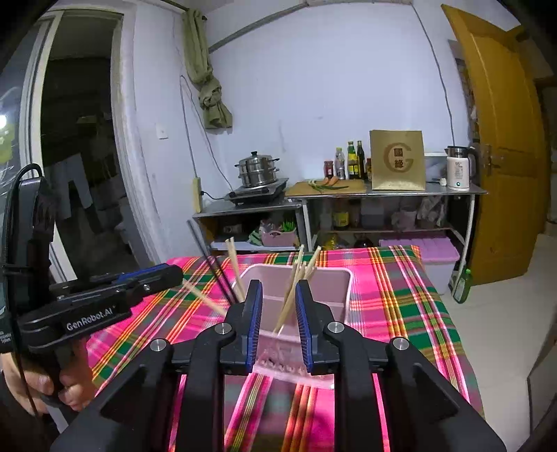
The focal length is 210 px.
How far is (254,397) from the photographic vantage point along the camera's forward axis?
0.232m

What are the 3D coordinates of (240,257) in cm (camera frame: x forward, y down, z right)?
(64.1, 7.5, -11.3)

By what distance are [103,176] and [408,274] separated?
3.308m

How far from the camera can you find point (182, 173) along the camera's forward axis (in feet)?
4.110

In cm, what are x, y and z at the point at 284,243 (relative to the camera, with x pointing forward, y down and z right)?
(127.4, 6.2, 4.4)

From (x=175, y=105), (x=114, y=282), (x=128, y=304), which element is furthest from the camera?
(x=175, y=105)

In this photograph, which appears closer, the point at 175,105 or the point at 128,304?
the point at 128,304

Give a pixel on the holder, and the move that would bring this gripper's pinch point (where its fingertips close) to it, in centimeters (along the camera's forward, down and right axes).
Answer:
(331, 289), offset (14.4, 3.8, 7.1)

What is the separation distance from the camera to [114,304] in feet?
0.292

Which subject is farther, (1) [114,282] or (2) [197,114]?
(2) [197,114]

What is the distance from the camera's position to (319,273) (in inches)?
10.78

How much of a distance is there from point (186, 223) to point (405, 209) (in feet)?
4.834

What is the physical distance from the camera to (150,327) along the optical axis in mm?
387

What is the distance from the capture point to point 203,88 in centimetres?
131.7

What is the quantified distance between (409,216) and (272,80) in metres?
1.381

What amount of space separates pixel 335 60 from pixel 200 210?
143.1 cm

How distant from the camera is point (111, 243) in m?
2.494

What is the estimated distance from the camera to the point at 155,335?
14.42 inches
